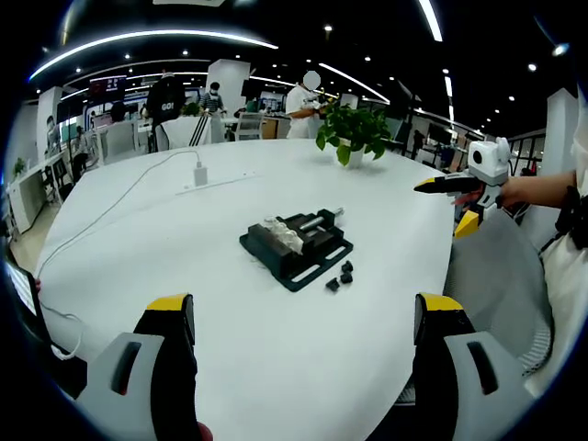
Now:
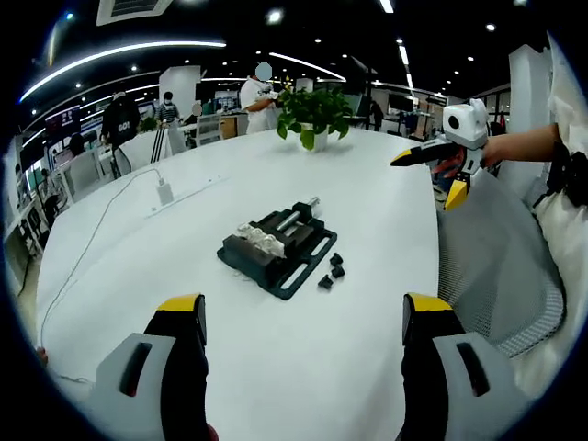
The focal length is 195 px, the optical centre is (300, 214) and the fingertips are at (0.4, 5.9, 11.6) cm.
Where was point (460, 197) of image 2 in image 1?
[471, 227]
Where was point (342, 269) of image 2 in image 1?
[350, 277]
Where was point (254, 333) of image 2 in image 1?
[258, 315]
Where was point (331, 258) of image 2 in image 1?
[343, 265]
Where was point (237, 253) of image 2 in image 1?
[259, 241]
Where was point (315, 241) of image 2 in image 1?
[332, 247]
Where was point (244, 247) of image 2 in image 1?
[267, 237]
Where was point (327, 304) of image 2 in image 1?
[332, 304]
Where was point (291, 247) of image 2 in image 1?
[309, 246]
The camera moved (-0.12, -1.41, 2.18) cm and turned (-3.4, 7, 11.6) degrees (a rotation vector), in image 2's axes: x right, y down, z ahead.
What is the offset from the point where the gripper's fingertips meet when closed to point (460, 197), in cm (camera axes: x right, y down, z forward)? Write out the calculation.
Match in image 1: (471, 227)
Lens distortion: too large to triangulate
Depth by eye: about 19.1 cm
Right of the camera: about 20.9 cm
Down from the camera: about -2.3 cm
Offset = (right, down, depth) - fingertips = (20.9, -2.3, 19.1) - (0.4, 5.9, 11.6) = (20.5, -8.2, 7.5) cm
Between the fingers? no
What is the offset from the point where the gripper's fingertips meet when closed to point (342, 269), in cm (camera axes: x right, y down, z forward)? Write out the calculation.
Match in image 1: (350, 277)
Lens distortion: too large to triangulate
Depth by eye: about 24.5 cm
Right of the camera: about 5.4 cm
Down from the camera: about 7.2 cm
Offset = (right, down, depth) - fingertips = (5.4, 7.2, 24.5) - (0.4, 5.9, 11.6) = (5.0, 1.3, 12.9) cm
Between the fingers? no
